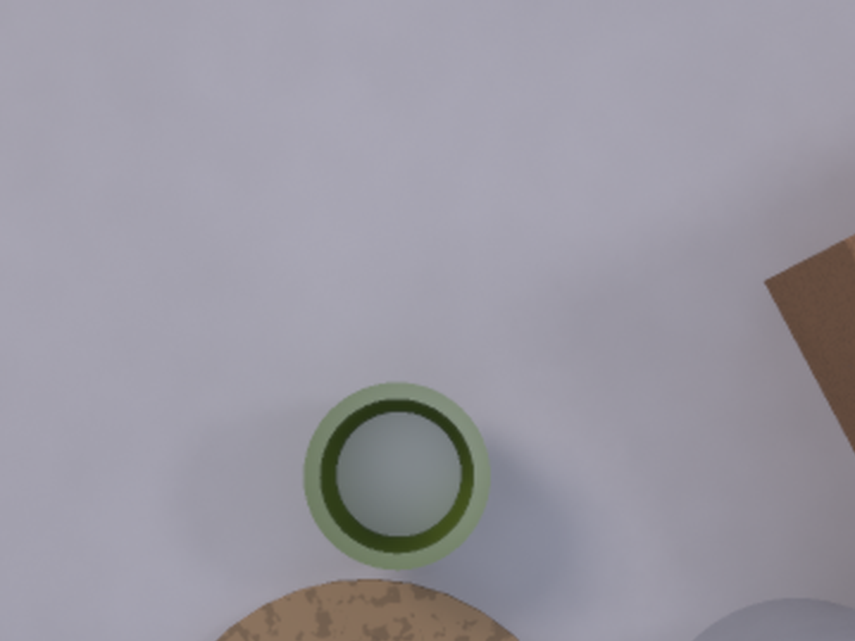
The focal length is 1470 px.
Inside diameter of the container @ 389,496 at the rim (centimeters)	3 cm
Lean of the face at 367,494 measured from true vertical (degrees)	90 deg
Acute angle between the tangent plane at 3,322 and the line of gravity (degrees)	90 deg
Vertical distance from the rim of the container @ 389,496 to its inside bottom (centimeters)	3 cm
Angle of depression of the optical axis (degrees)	85 deg
